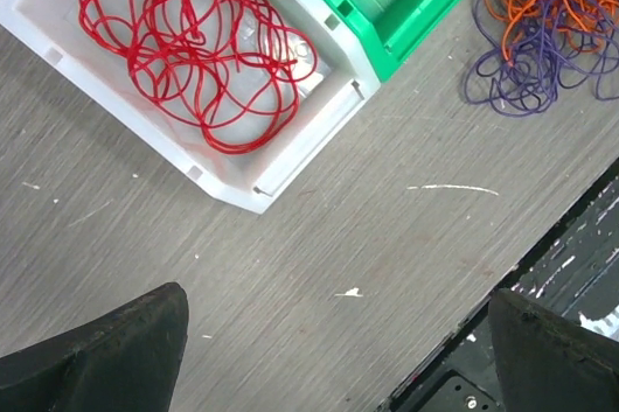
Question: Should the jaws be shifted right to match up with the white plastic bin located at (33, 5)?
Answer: no

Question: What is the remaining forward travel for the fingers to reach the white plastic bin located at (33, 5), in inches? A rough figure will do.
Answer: 6 inches along the approach axis.

